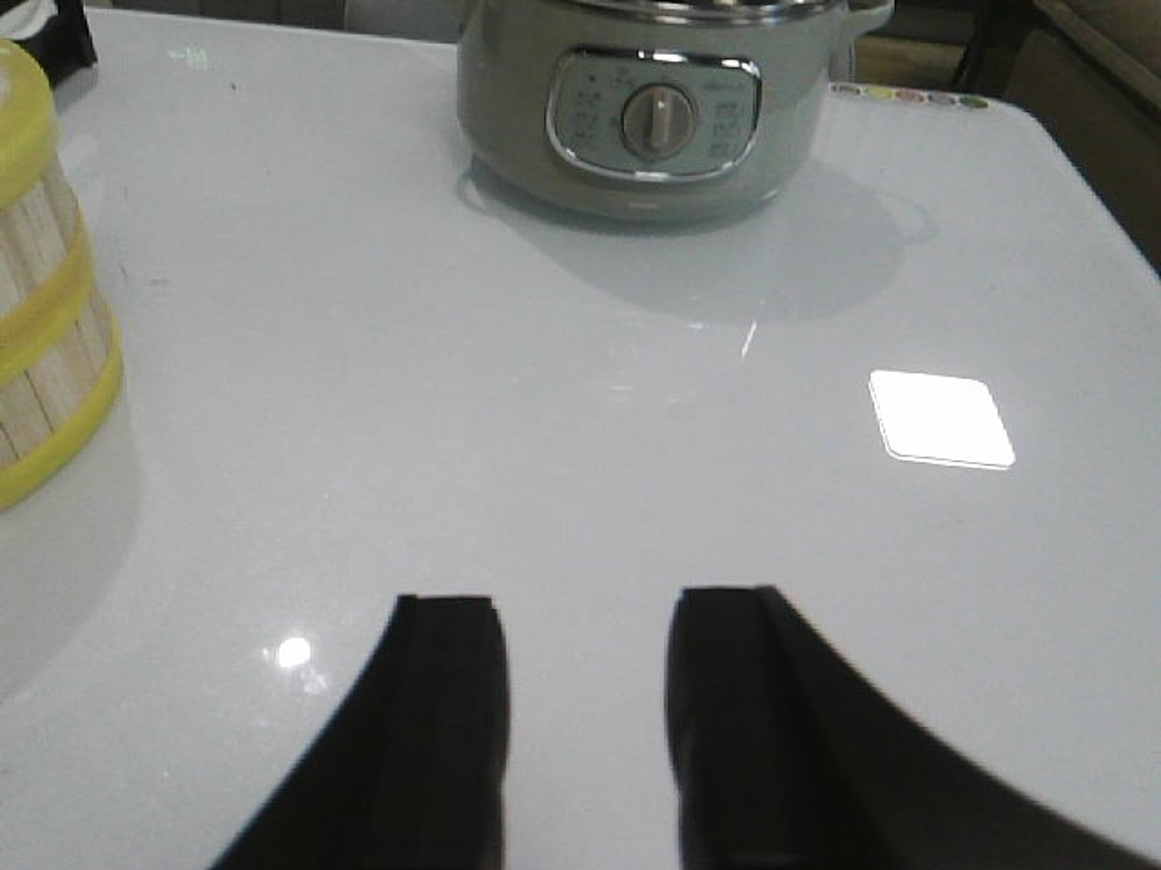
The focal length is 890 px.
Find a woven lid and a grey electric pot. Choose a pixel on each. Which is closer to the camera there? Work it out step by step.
Woven lid: at (26, 95), depth ~ 35.4 cm
Grey electric pot: at (639, 109), depth ~ 49.8 cm
Comparison: 35.4 < 49.8
Closer to the camera: woven lid
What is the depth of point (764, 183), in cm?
56.5
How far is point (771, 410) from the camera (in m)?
0.450
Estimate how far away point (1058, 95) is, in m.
1.441
